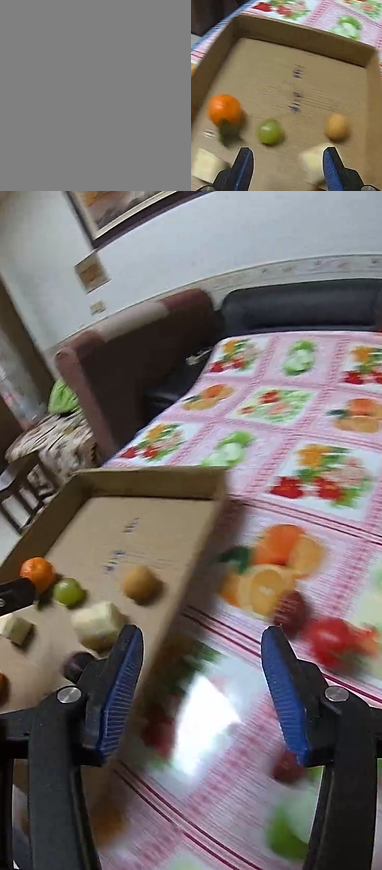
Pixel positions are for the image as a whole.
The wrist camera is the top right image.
Please work out how wide the green round fruit at x=270, y=131 is.
(A) 0.5 in (B) 1.0 in
Answer: B
How far away does the pale cut chunk at x=208, y=164 sit from the point where this was shot?
(A) 6.0 in (B) 13.2 in (C) 1.2 in (D) 2.7 in
Answer: A
Based on this photo, what's the distance between the shallow cardboard box at x=377, y=95 and the green round fruit at x=270, y=131?
(A) 5.2 in (B) 7.5 in
Answer: A
